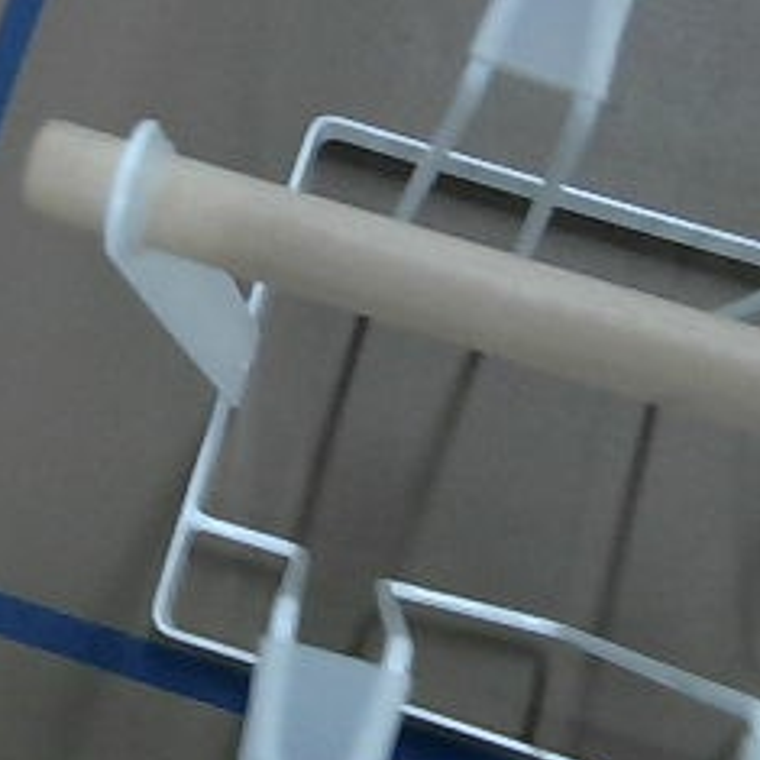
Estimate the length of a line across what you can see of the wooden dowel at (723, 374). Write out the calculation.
True size ≈ 1.3 cm
Edges: (711, 417), (739, 324)
Size in pixels = √((739 - 711)² + (417 - 324)²) = 97 px
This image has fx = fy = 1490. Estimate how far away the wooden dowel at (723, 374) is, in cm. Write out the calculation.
Depth = focal length × true size / size in pixels = 1490 × 1.3 / 97 = 20.0 cm
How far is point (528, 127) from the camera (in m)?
0.378
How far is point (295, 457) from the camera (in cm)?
36.5
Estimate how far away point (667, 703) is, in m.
0.346
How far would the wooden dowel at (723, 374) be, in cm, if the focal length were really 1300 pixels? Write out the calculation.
Depth = focal length × true size / size in pixels = 1300 × 1.3 / 97 = 17.4 cm
